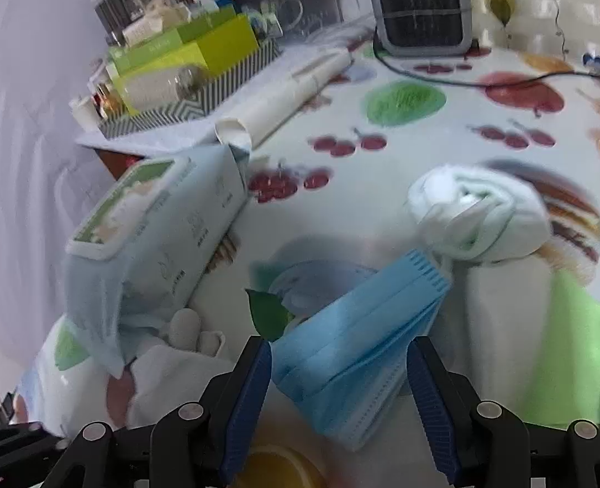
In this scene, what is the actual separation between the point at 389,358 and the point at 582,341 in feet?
0.275

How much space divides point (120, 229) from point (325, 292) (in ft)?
0.409

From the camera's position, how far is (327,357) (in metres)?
0.121

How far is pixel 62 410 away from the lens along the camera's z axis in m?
0.189

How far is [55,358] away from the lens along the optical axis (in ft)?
0.748

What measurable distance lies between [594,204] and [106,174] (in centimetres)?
112.4

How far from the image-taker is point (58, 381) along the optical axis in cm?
21.0

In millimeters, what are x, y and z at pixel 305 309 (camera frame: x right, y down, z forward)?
(3, 35, 181)

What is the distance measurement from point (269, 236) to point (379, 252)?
0.254ft

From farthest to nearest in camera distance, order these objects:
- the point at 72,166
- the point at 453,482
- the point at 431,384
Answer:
the point at 72,166 → the point at 431,384 → the point at 453,482

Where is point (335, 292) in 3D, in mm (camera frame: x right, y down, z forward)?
(19, 26, 182)

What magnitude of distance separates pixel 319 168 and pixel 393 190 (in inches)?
2.65

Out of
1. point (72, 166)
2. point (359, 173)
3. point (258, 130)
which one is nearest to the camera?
point (359, 173)

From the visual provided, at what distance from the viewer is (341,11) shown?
606 millimetres

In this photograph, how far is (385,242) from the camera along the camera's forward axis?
0.632ft

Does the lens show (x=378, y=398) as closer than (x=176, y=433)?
No

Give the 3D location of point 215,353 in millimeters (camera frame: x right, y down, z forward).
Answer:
(-47, 59, 176)

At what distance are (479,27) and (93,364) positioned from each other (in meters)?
0.648

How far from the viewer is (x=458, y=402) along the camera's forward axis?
7.6 centimetres

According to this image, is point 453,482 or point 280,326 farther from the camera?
point 280,326

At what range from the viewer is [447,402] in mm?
76

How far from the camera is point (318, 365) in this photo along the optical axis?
121 mm

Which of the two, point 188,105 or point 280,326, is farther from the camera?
point 188,105
